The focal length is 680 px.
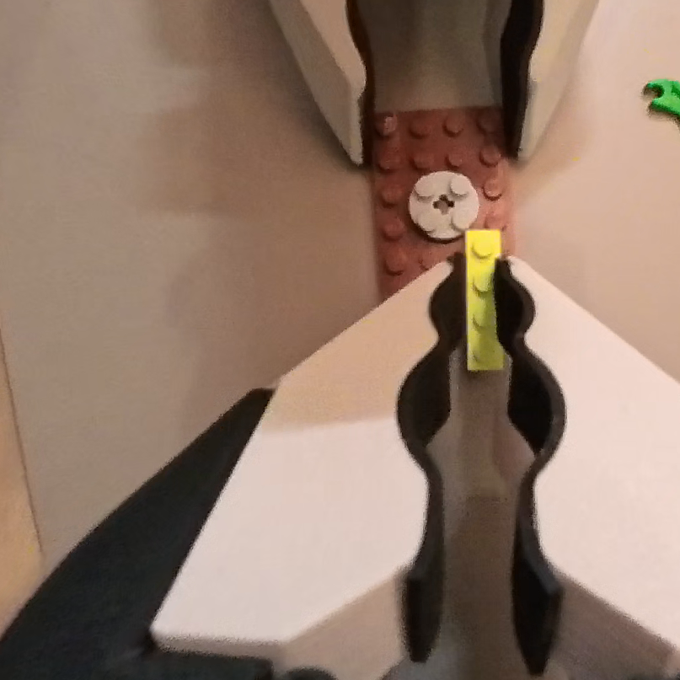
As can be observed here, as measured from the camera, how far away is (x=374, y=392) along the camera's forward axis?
0.313 feet

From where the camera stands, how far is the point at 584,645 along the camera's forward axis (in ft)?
0.22

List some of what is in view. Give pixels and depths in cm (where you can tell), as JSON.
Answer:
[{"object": "brown plate", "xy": [442, 145], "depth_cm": 15.9}, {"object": "thin lime strip plate", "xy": [479, 303]}]

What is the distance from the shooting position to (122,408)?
0.558 feet

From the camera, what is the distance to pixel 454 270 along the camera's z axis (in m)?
0.12

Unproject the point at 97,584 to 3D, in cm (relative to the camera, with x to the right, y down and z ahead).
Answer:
(-2.3, 2.5, 7.6)

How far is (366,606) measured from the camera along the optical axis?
0.07 metres

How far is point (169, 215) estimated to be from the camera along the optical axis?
6.72 inches

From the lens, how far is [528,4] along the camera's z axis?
12.8 cm

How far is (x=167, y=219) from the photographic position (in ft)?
0.56
